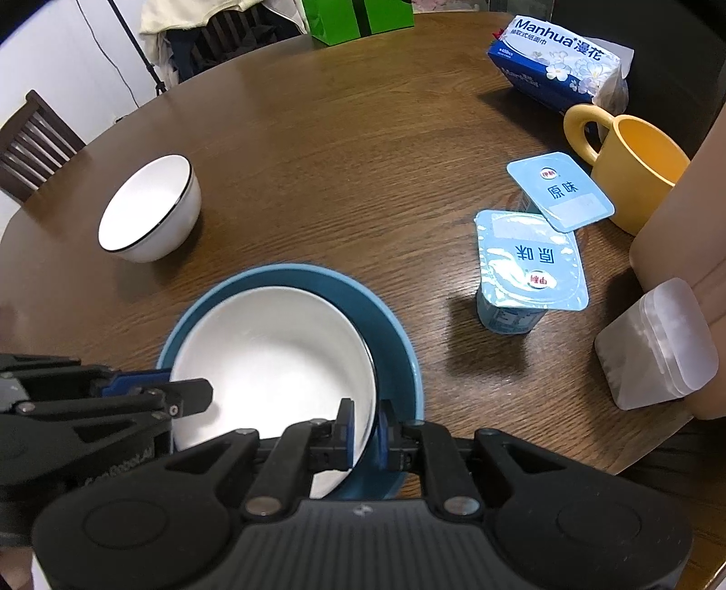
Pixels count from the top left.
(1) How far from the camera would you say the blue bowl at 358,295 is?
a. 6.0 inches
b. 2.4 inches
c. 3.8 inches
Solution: a.
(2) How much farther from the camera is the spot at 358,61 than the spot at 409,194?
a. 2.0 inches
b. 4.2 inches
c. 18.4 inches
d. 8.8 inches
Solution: b.
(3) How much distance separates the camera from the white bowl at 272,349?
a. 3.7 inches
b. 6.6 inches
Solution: b.
